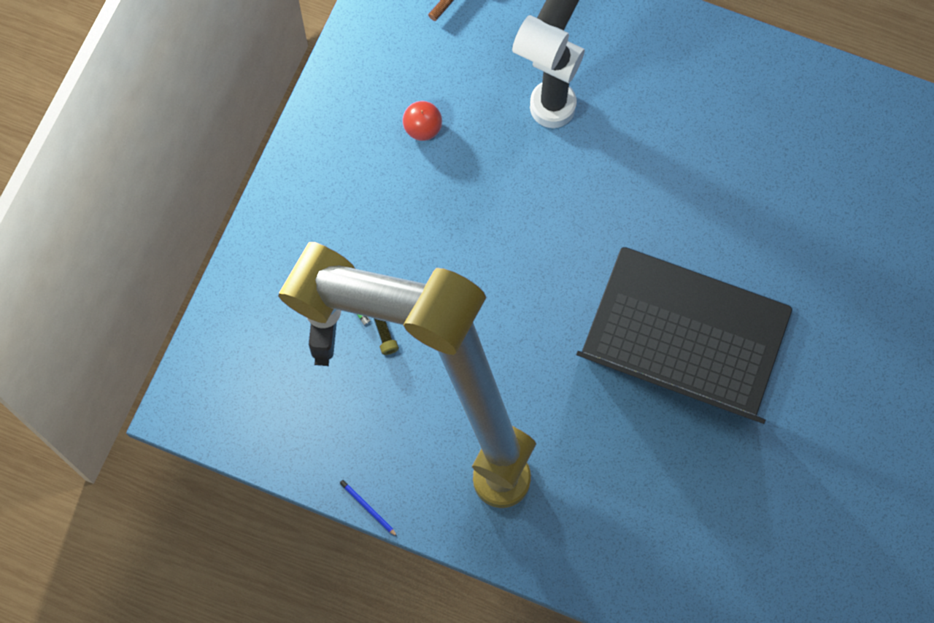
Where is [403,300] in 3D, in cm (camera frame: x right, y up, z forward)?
(-7.7, 1.4, 191.6)

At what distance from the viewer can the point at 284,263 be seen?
8.974 ft

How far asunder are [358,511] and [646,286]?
2.036 feet

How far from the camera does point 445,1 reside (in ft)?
9.370

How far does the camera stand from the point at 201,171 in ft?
11.061

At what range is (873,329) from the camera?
2.700 metres

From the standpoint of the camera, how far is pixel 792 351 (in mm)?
2687

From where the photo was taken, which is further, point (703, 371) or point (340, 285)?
point (703, 371)

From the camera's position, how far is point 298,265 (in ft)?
6.662

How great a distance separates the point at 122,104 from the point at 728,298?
1113mm

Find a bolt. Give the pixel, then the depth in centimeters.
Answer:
(386, 338), 266.8 centimeters

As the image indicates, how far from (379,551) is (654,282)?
1.038m

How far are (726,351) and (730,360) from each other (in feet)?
0.055

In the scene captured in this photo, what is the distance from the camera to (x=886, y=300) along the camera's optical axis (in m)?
2.716

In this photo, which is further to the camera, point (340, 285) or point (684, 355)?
point (684, 355)

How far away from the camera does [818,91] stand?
111.74 inches

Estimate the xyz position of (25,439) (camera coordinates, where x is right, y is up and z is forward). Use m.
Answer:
(-0.971, -0.282, 3.493)
